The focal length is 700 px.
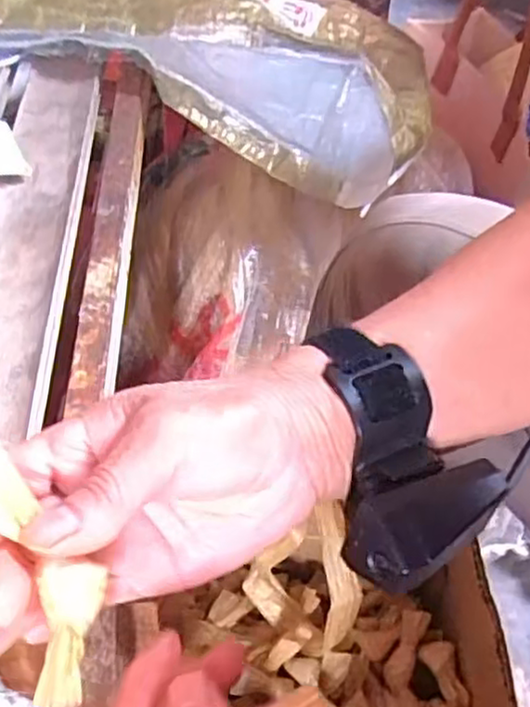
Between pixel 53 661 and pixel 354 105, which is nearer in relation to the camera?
pixel 53 661

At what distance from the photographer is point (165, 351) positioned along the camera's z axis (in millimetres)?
608

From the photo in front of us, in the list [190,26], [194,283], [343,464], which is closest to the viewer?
[343,464]

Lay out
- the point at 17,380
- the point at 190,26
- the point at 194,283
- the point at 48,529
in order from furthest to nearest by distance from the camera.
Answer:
the point at 194,283 > the point at 190,26 > the point at 17,380 > the point at 48,529

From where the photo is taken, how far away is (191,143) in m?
0.67

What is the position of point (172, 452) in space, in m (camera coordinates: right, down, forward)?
(-0.031, 0.034, 0.232)

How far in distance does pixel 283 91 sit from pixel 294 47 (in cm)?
8.8

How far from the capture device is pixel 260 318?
625mm

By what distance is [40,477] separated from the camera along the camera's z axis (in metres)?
0.24

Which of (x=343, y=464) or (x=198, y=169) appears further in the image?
(x=198, y=169)

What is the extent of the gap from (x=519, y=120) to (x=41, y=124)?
22.50 inches

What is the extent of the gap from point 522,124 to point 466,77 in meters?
0.11

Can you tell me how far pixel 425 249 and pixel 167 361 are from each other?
0.30 m

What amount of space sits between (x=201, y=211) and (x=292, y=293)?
111 mm

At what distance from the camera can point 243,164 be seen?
0.60 m

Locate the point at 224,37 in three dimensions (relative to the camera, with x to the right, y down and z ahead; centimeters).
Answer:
(-3.2, -23.9, 54.2)

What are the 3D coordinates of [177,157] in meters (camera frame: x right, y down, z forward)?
(-0.083, -0.184, 0.665)

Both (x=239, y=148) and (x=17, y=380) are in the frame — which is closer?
(x=17, y=380)

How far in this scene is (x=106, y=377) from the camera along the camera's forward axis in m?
0.40

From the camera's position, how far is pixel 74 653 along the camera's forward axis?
227mm

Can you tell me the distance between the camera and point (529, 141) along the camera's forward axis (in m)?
0.88

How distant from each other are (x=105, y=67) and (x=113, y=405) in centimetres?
40.7

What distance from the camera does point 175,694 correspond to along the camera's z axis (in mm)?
225
